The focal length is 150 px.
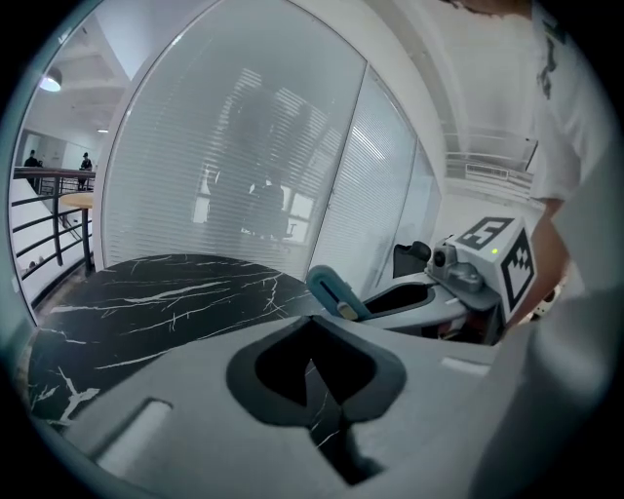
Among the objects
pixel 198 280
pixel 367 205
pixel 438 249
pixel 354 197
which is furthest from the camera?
pixel 367 205

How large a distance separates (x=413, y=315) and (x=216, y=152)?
2.540ft

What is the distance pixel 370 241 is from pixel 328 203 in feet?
2.122

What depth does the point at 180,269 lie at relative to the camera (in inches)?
16.08

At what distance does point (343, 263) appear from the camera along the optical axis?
117.4cm

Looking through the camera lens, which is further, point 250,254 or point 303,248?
point 303,248

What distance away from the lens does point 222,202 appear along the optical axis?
583mm

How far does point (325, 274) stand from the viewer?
12.9 cm

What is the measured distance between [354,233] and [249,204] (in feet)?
2.644

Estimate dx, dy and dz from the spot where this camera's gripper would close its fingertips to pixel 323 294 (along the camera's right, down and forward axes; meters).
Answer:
(0.003, -0.009, 0.021)

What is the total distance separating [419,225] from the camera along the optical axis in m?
2.058

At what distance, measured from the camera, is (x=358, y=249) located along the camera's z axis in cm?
123.6

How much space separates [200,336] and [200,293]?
0.510 ft

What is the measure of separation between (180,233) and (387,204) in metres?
1.566

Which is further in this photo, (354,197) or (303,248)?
(354,197)

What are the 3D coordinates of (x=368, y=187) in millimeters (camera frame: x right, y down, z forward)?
(453, -465, 1070)

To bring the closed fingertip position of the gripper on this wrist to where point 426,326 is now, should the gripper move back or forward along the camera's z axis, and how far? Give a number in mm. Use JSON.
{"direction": "back", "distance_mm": 22}

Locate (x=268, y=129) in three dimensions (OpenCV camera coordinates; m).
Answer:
(-0.201, -0.561, 0.576)

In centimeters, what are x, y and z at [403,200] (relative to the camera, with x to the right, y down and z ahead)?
(106.0, -52.9, 148.0)

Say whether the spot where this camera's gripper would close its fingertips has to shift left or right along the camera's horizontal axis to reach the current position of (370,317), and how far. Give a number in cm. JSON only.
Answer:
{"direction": "right", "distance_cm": 4.8}

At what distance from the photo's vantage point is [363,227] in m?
1.180

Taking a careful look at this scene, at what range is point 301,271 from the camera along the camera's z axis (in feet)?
3.141

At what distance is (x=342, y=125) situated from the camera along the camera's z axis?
2.545 feet

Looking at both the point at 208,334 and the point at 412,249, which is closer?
the point at 208,334

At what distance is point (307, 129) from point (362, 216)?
74.7 centimetres

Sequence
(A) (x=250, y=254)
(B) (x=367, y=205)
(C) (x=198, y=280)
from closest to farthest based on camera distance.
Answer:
(C) (x=198, y=280)
(A) (x=250, y=254)
(B) (x=367, y=205)

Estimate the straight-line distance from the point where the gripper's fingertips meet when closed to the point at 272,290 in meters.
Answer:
0.435
